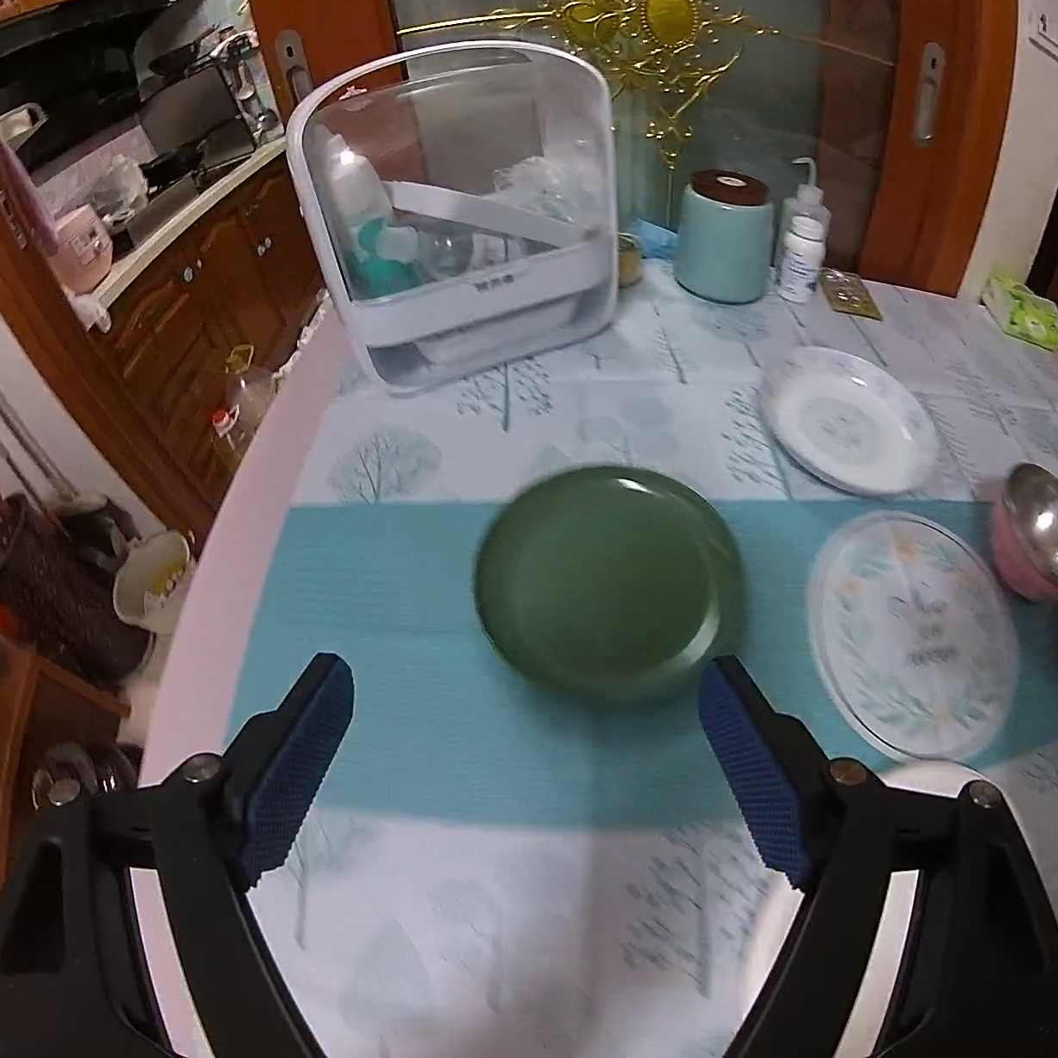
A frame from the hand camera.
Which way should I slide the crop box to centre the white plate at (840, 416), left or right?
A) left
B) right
B
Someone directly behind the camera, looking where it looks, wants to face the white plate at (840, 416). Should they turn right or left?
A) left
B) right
B
